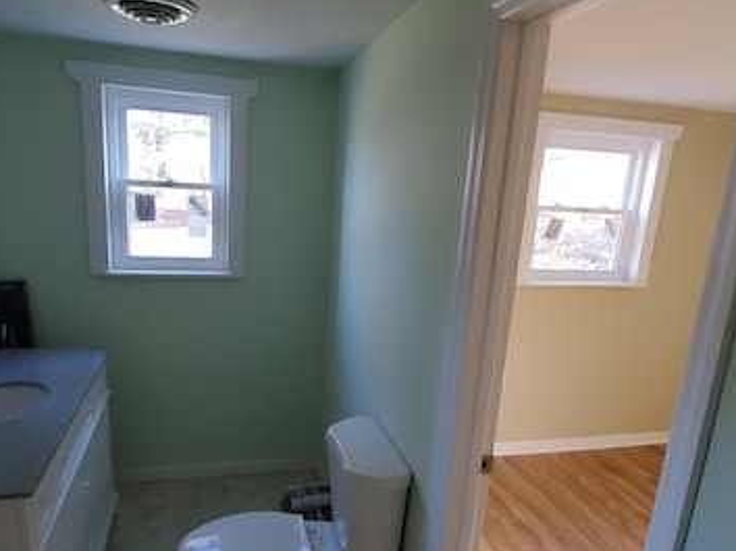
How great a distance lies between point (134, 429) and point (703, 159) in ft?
12.0

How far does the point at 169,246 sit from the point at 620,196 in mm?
2697

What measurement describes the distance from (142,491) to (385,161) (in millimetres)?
2123

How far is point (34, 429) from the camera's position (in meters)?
1.46

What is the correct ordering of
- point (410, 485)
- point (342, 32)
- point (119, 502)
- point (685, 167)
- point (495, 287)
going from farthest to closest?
1. point (685, 167)
2. point (119, 502)
3. point (342, 32)
4. point (410, 485)
5. point (495, 287)

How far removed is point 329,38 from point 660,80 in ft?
5.19

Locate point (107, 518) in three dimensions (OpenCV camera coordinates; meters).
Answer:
(-1.22, 1.13, 2.18)

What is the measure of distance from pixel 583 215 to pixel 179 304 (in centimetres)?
244

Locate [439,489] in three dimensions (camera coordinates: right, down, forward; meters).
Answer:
(0.18, 0.58, 1.36)

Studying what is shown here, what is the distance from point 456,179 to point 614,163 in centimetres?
230

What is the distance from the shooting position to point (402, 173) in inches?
69.7

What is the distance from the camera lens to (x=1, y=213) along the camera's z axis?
2237 mm

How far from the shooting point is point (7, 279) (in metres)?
2.27

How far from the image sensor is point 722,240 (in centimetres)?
70

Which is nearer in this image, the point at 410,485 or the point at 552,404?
the point at 410,485

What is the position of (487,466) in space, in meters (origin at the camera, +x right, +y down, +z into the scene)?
(0.31, 0.51, 1.36)

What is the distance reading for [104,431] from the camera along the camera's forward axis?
2186 millimetres

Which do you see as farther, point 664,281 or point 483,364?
point 664,281

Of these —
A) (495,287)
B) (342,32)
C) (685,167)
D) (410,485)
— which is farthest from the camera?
(685,167)

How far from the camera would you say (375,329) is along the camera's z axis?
78.7 inches

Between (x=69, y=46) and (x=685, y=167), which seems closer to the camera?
(x=69, y=46)

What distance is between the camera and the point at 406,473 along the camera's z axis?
1569 millimetres

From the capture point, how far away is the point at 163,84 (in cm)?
237
